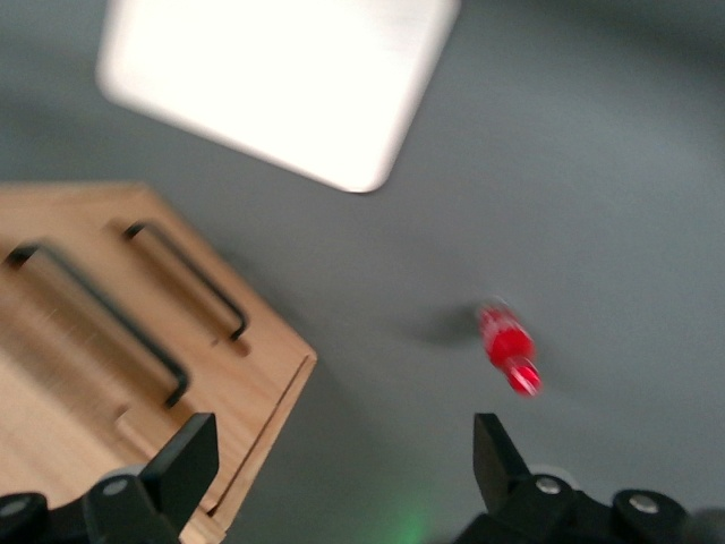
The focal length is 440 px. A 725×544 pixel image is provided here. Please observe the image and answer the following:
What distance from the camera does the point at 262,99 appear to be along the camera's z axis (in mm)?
553

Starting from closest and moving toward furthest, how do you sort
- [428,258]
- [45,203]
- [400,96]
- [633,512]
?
[633,512]
[45,203]
[400,96]
[428,258]

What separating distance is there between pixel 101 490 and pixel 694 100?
0.646 m

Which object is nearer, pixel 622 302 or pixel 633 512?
pixel 633 512

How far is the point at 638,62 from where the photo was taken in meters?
0.498

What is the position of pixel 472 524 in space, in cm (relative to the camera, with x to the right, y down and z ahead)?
(1.9, 4.5, 7.7)

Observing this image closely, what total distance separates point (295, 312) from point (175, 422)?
288 millimetres

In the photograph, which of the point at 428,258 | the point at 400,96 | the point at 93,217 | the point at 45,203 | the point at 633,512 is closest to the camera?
the point at 633,512

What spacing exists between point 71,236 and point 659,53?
65.2 cm

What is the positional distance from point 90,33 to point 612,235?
2.339 feet

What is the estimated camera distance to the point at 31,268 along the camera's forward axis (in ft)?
1.088

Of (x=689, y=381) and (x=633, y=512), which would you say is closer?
(x=633, y=512)

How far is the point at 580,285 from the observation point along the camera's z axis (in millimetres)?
566

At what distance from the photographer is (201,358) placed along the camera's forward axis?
427 mm

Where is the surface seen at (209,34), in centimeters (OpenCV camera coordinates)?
(-19.8, -29.8, 54.0)

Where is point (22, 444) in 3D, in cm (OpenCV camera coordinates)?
(-22.5, 11.2, 28.2)

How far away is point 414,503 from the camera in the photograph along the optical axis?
67.4 cm

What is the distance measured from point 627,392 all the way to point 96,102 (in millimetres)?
817

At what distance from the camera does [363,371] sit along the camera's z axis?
63.1 cm

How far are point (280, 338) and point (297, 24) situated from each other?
0.395 meters

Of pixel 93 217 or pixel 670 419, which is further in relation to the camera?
pixel 670 419

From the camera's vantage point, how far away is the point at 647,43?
0.492m

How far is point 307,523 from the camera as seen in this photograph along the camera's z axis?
27.75 inches
